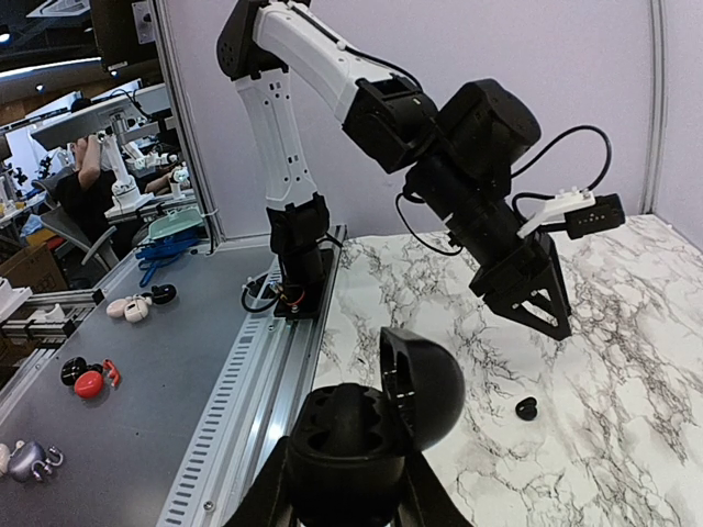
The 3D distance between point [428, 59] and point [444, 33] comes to 6.1 centimetres.
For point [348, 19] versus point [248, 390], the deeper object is point [348, 19].
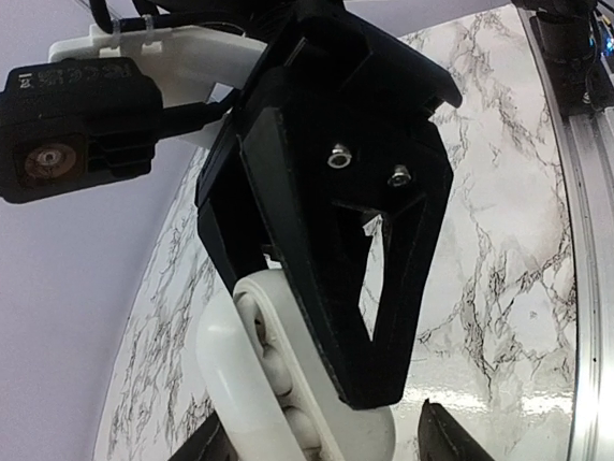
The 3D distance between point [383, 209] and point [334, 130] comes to 2.9 centimetres.
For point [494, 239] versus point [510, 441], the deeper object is point [494, 239].
